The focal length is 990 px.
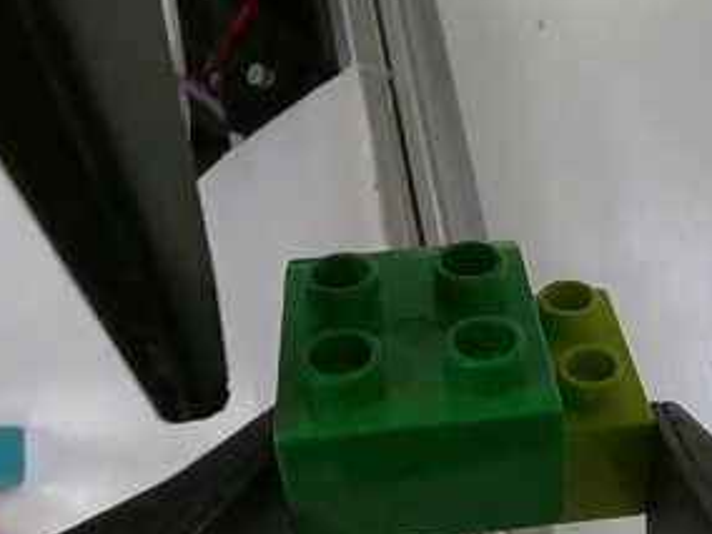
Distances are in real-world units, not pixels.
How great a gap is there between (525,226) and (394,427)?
266 millimetres

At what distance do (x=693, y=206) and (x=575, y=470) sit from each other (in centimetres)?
20.6

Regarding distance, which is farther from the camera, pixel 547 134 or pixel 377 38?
pixel 377 38

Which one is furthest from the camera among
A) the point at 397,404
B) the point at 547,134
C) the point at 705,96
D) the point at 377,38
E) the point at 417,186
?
the point at 377,38

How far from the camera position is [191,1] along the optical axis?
0.528 m

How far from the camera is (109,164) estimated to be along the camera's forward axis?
87 mm

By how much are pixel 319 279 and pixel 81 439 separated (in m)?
0.457

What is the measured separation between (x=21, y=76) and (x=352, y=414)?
4.9 cm

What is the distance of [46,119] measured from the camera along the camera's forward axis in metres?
0.083

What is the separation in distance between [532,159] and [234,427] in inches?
7.42

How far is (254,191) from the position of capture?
1.552ft

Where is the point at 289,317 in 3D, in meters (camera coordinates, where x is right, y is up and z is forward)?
(-0.008, -0.006, 0.124)

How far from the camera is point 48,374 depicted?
590mm

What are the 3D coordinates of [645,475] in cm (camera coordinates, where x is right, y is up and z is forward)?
(4.0, -2.9, 13.1)

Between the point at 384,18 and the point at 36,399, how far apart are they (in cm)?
30.8

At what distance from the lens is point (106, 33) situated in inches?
3.42

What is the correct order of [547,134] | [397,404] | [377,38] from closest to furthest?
[397,404] < [547,134] < [377,38]

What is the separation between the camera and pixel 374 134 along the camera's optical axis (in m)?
0.422

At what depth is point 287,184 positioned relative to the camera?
0.457m

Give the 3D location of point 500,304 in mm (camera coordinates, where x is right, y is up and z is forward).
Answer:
(18, -5, 120)

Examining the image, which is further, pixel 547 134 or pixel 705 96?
pixel 547 134

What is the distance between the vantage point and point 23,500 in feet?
1.918
